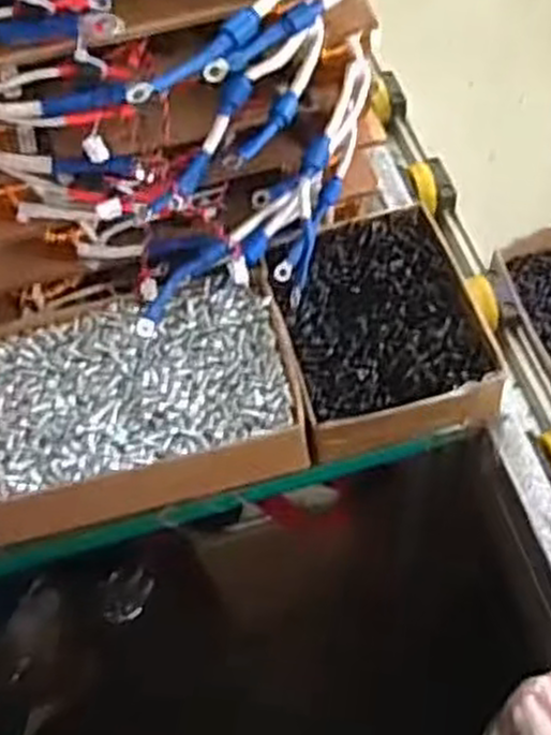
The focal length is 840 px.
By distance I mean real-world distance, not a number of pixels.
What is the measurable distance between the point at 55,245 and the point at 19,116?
133 millimetres

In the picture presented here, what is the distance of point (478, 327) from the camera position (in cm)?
56.2

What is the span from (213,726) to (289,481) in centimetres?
70.4

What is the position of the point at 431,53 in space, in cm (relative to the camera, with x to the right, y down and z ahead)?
(17.3, -34.8, 89.1)

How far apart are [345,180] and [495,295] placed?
0.15 m

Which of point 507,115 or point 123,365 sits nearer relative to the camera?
point 123,365

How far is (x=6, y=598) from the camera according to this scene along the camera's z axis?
3.547ft

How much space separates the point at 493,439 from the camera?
0.56 m

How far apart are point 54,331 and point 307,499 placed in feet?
1.35

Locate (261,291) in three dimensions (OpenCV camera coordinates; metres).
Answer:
(-0.009, -0.056, 0.603)

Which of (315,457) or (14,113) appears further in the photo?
(315,457)

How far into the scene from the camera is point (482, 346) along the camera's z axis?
1.829 ft

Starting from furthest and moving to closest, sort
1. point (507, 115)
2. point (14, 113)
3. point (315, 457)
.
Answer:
point (507, 115) → point (315, 457) → point (14, 113)

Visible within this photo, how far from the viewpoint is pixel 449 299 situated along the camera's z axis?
586 mm

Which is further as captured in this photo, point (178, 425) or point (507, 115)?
point (507, 115)

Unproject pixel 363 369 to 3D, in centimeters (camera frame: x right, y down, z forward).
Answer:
(6.2, 0.0, 57.3)

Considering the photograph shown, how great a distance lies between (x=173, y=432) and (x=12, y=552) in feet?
0.42

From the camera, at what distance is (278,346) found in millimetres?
577

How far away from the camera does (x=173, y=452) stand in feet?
1.81

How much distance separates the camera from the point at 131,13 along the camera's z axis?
47.9 cm

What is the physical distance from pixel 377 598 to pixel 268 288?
2.178 ft

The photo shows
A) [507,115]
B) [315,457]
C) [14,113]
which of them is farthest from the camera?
[507,115]

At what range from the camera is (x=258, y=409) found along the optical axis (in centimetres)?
55.4
